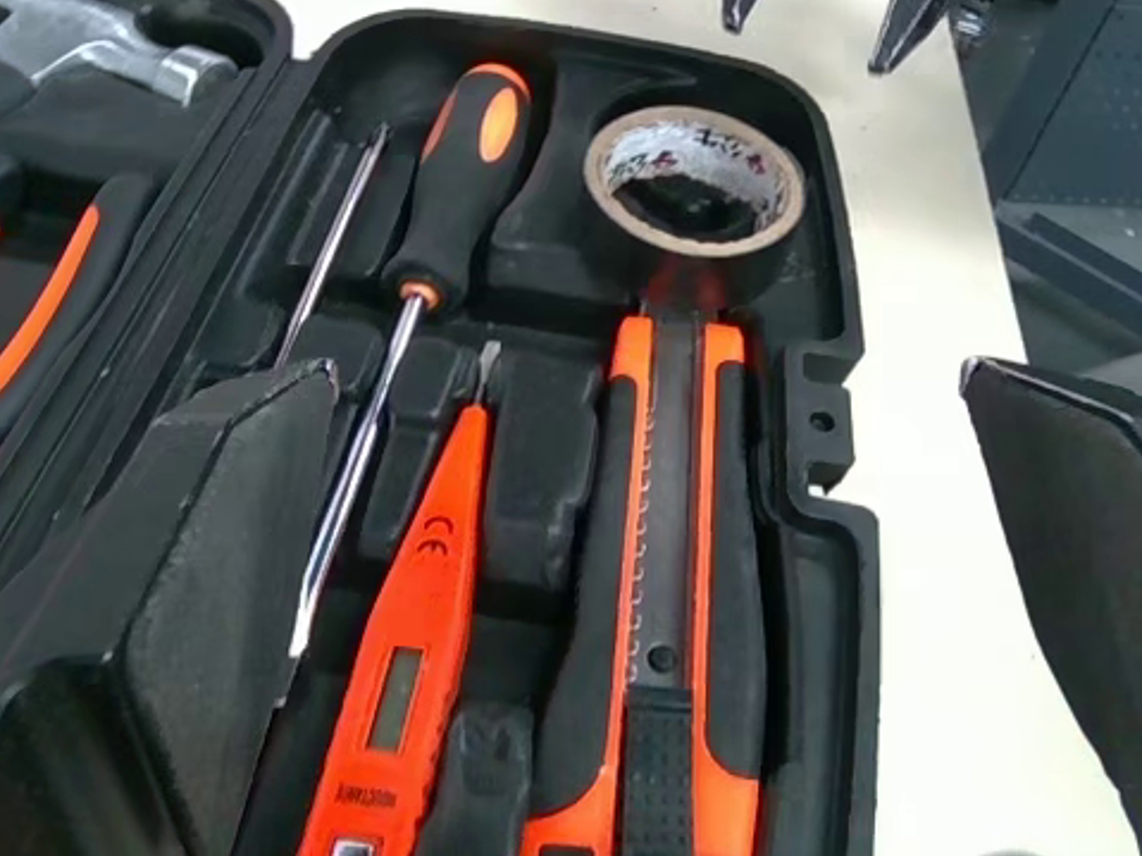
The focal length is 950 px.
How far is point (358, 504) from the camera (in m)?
0.179
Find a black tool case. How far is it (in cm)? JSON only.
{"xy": [826, 454], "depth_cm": 18.2}
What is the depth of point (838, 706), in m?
0.156
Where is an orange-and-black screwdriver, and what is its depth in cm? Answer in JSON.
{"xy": [456, 196], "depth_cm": 22.3}
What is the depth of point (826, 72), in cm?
31.0
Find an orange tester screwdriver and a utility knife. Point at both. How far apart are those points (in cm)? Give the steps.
Orange tester screwdriver: at (411, 652), depth ≈ 15.7 cm
Utility knife: at (673, 559), depth ≈ 17.3 cm
Offset in the image plane ≈ 4.7 cm
Depth offset = 17.3 − 15.7 = 1.6 cm
Distance = √(offset in the image plane² + depth offset²) = √(4.7² + 1.6²) = 5.0 cm
